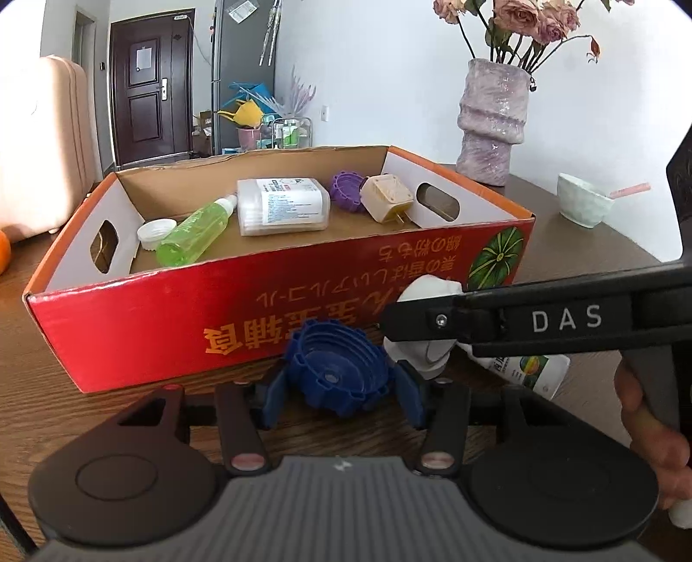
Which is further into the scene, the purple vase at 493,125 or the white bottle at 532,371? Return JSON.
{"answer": "purple vase"}

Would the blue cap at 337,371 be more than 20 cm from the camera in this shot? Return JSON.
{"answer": false}

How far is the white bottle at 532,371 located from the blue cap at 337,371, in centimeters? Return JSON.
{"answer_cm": 10.1}

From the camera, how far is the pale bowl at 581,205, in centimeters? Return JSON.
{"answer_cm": 42.3}

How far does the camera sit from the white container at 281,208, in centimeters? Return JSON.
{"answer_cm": 27.8}

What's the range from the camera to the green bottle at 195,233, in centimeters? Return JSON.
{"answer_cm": 24.1}

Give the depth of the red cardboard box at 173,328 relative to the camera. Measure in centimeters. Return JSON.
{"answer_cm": 13.7}

